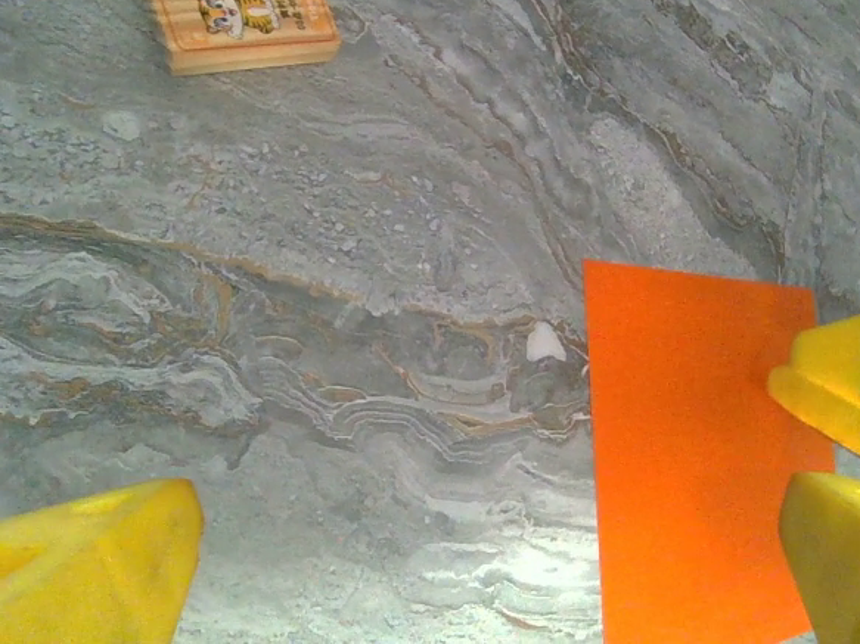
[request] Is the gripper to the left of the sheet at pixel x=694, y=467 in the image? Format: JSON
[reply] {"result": true}
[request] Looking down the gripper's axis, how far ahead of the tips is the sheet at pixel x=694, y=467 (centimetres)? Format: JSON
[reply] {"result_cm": 15.8}
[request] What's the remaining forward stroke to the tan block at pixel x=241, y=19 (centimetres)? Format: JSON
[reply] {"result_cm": 15.0}
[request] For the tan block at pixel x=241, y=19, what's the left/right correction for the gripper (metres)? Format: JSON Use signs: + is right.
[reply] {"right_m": -0.085}
